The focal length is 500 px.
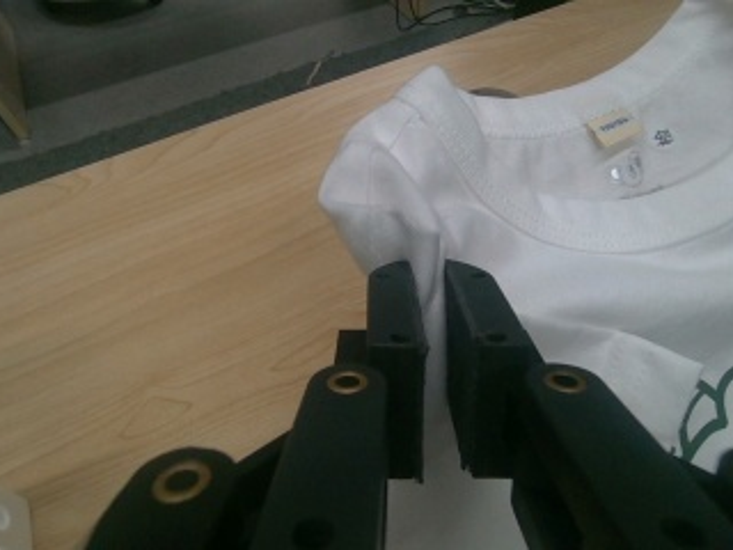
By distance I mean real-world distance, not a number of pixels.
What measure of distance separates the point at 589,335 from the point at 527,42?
316 millimetres

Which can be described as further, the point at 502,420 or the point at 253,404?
the point at 253,404

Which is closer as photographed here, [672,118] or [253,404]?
[672,118]

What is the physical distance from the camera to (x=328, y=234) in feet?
0.899

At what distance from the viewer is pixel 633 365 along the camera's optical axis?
135 millimetres

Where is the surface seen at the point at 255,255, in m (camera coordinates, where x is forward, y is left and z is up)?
(0.268, 0.060, 0.010)

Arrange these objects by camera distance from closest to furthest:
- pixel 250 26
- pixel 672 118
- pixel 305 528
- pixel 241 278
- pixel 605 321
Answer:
pixel 305 528 → pixel 605 321 → pixel 672 118 → pixel 241 278 → pixel 250 26

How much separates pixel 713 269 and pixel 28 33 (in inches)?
80.09

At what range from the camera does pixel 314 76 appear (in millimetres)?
1387

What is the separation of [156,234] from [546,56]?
0.297m

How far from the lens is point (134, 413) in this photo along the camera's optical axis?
0.220 meters

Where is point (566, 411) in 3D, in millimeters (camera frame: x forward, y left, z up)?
(64, -26, -18)

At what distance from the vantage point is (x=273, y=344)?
0.774 ft

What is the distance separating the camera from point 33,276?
0.268 metres

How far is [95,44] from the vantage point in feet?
5.070

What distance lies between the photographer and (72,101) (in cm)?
137.8

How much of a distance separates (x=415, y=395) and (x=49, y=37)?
197.0cm
